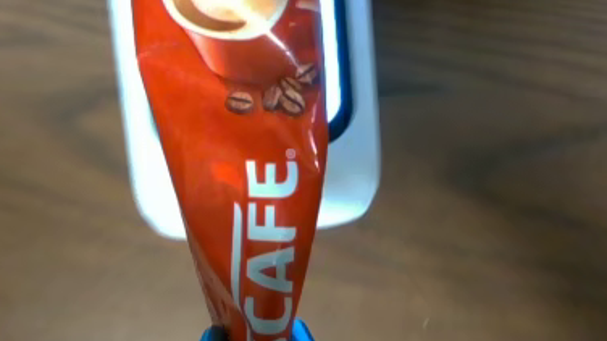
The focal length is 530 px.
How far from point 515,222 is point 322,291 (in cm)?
9.5

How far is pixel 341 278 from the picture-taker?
243mm

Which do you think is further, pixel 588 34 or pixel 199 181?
pixel 588 34

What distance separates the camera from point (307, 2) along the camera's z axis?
73 mm

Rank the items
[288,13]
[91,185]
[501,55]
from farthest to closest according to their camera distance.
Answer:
[501,55], [91,185], [288,13]

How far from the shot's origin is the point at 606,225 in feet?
0.836

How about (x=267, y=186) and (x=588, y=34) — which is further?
(x=588, y=34)

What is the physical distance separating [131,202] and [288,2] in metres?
0.196

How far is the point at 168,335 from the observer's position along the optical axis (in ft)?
0.767

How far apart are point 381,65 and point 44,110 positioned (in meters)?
0.171

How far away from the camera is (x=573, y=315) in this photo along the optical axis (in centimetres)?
24.6

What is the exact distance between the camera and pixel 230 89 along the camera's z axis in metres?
0.072

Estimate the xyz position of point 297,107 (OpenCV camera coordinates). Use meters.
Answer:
(-0.001, -0.009, 0.073)

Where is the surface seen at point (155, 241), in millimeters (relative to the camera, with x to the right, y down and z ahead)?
(-70, 34, 242)

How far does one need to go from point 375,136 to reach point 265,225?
0.127 metres

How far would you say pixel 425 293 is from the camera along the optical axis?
9.61 inches

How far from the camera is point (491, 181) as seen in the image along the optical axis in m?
0.256

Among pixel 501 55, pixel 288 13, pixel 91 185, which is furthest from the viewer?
pixel 501 55

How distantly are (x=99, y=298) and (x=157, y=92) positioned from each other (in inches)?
7.50

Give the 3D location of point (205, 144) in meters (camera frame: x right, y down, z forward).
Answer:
(-0.014, -0.004, 0.073)

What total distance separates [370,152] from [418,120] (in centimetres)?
7.5

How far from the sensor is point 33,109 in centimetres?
25.2

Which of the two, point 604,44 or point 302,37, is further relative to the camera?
point 604,44
